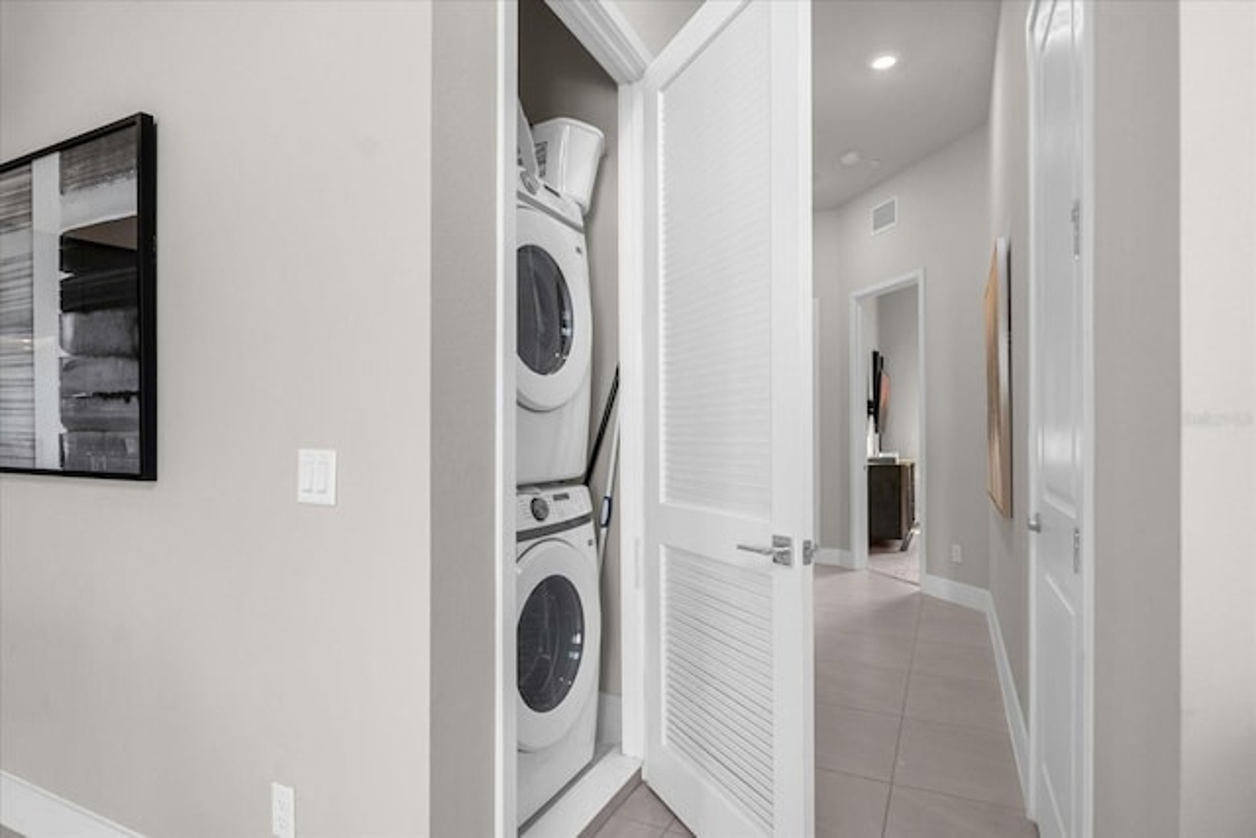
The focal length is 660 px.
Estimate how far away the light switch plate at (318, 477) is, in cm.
136.9
